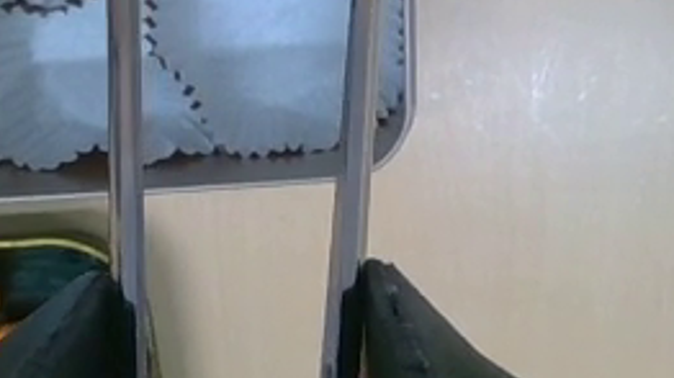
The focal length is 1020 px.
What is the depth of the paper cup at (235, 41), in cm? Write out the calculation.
Physical size ≈ 5.6 cm
Edges: (152, 34), (344, 51)
Size in the image = sqrt((344 - 152)^2 + (51 - 34)^2) = 193 px
Depth = focal length * physical size / size in the image = 1020 * 5.6 / 193 = 29.6 cm
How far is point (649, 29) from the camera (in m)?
0.317
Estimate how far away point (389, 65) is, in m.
0.300
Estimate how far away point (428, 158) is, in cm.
33.6
